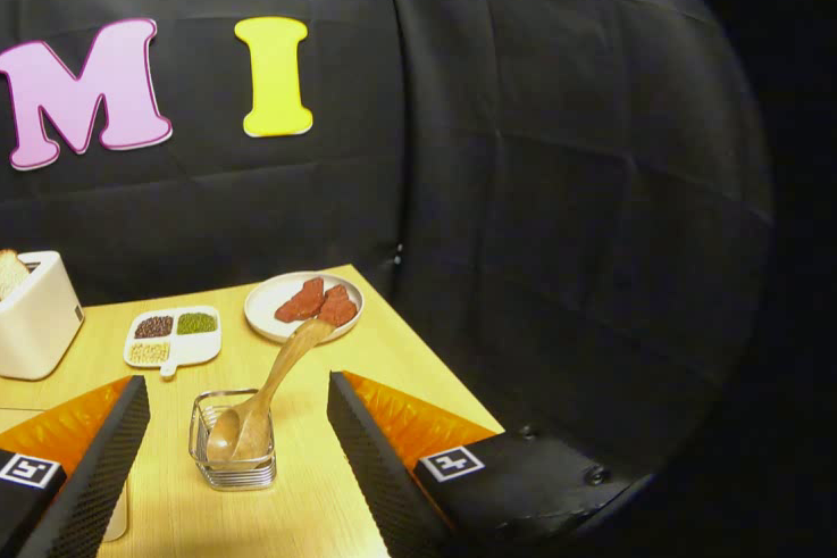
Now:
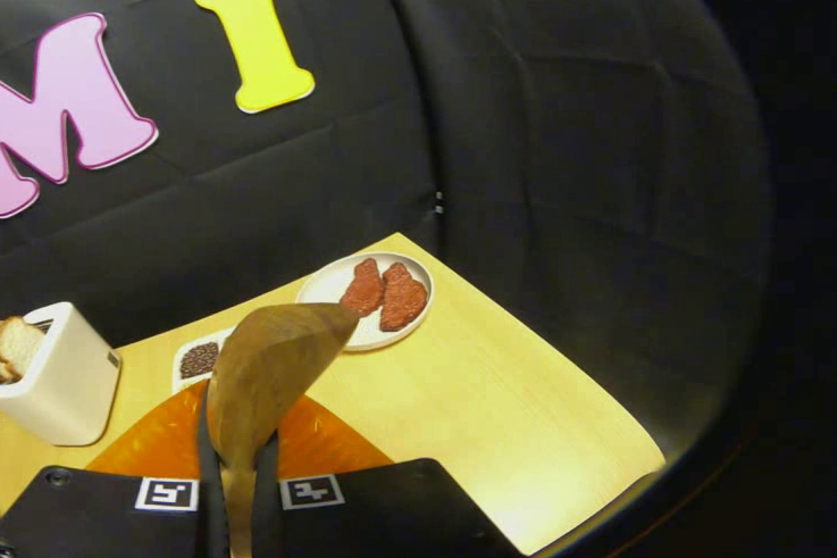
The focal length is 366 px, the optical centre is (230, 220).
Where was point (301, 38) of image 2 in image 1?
[313, 82]
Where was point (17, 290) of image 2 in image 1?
[8, 237]
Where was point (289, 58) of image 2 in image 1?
[297, 97]
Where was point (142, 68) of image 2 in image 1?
[175, 76]
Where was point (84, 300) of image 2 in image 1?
[67, 258]
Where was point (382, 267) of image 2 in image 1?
[326, 286]
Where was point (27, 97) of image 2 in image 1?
[74, 74]
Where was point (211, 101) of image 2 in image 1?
[223, 118]
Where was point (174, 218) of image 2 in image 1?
[163, 208]
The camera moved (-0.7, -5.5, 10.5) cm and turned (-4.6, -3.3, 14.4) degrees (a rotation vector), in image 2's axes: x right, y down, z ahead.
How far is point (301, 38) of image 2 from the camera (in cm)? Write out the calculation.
Same point in image 1: (313, 82)
Lens distortion: too large to triangulate
Depth ≈ 63.8 cm
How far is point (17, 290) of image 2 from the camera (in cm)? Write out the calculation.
Same point in image 1: (8, 237)
Lens distortion: too large to triangulate
Depth ≈ 63.5 cm
